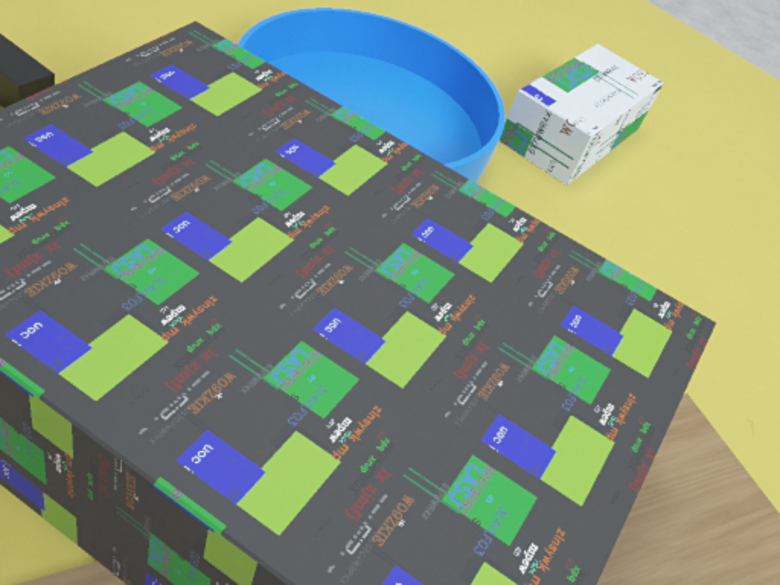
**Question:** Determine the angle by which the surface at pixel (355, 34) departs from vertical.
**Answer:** roughly 4°

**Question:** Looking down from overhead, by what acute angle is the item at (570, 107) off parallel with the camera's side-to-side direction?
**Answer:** roughly 51°

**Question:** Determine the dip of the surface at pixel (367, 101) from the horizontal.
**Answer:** roughly 0°

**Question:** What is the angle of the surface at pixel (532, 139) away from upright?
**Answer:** roughly 0°

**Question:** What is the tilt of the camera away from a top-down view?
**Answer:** roughly 46°

